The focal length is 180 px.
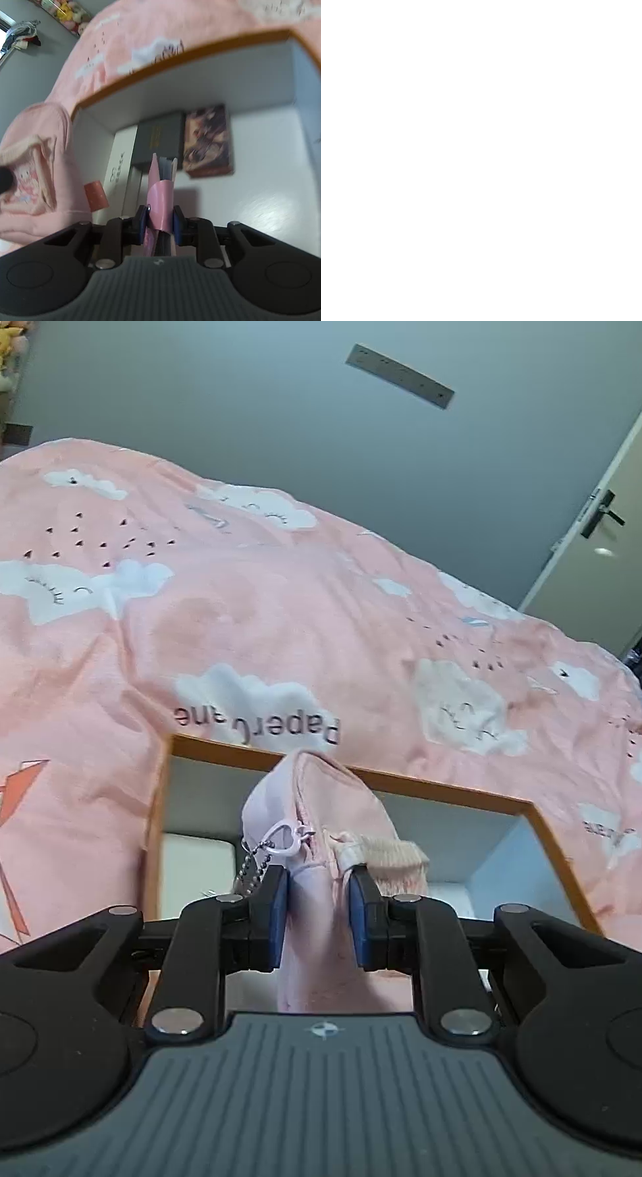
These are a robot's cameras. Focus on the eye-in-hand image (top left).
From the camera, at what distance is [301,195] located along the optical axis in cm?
15.1

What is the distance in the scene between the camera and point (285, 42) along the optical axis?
4.63 inches

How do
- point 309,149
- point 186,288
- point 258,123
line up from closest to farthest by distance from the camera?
point 186,288
point 309,149
point 258,123

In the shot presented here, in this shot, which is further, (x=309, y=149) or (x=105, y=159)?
(x=105, y=159)

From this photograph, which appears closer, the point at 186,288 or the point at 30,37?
the point at 186,288

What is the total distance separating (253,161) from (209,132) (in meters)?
0.062

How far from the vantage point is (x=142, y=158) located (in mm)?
241

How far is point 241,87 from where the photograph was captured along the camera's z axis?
0.615 feet

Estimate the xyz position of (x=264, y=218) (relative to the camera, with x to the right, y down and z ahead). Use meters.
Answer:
(0.109, 0.060, 0.165)

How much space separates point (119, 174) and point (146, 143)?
58mm

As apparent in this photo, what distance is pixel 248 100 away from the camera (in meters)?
0.203

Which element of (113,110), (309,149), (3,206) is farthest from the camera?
(113,110)

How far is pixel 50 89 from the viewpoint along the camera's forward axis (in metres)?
1.310

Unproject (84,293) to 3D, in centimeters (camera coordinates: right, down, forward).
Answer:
(-2.1, 3.7, 3.8)

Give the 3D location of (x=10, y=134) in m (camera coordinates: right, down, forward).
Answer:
(-0.133, -0.025, 0.124)

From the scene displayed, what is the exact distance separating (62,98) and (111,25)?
15.81 inches

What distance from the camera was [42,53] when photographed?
3.916 ft

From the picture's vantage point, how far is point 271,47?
129mm

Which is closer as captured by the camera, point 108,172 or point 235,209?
point 235,209

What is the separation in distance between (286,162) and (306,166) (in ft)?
0.084

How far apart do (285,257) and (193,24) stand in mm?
336

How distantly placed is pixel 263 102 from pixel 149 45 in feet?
0.738

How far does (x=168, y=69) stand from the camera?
182 mm
